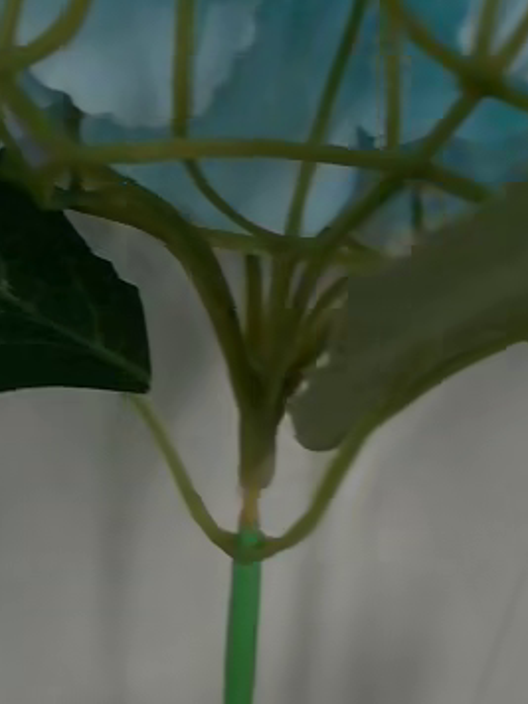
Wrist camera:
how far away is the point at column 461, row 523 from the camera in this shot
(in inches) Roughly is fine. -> Its depth is about 5 in.
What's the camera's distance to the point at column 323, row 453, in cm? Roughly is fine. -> Approximately 13 cm.
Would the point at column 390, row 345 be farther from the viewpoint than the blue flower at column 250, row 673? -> no
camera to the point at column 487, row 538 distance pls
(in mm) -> Looks like 137 mm.
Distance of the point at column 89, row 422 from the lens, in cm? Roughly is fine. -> That's 13 cm.
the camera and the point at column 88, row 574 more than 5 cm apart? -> yes
